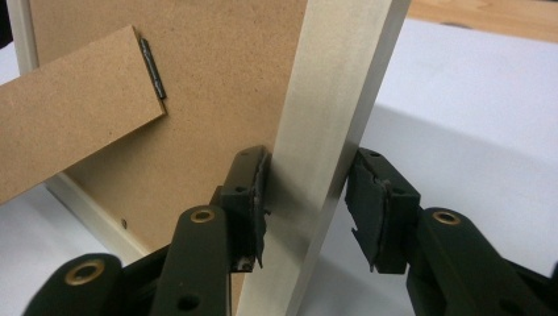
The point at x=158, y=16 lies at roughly 148 mm from the camera.
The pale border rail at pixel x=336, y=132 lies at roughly 82 mm from the camera.
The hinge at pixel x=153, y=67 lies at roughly 160 mm from the camera.
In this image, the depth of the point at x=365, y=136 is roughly 225 mm.
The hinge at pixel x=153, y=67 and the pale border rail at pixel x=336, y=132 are 124 mm apart.
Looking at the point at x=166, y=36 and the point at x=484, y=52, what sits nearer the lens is the point at x=166, y=36.
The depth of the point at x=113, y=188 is 210 mm.
